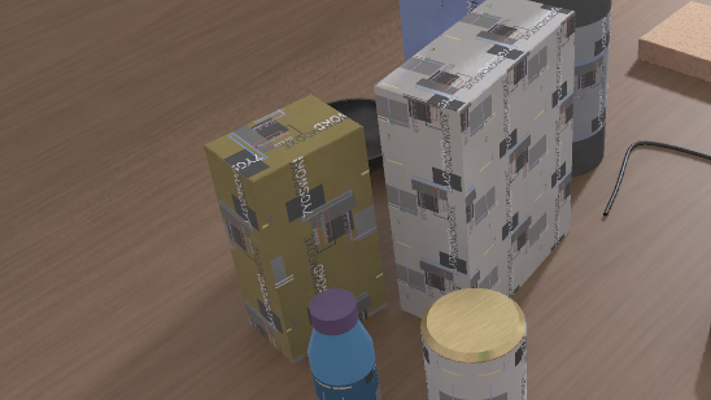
What is the Euclidean distance between the spot at x=535, y=7 and the bottle seen at x=345, y=377 (centimetres)? Reply in plain English. distance from the spot at x=535, y=7 to the bottle seen at x=345, y=377 is roughly 31 cm
How far is the box seen at x=297, y=217 from where the picture was taken (centimetres)? Reply in plain English. The box seen at x=297, y=217 has a depth from the camera of 71 cm.
Give me the range from the camera to the bottle seen at x=345, y=377. Report lengths in centimetres. Reply in plain English. The z-distance from the camera to the bottle seen at x=345, y=377 is 64 cm.
What's the camera's distance to the spot at x=513, y=391 (centimetres)? Reply in plain English. From the viewpoint of this photo, the spot at x=513, y=391 is 62 cm away.
Is the spot at x=531, y=239 in excess of 100 cm from the lens? Return a boolean. False
i need the depth for the spot at x=703, y=33
Report lengths in centimetres. Reply in plain English. The spot at x=703, y=33 is at a depth of 106 cm.
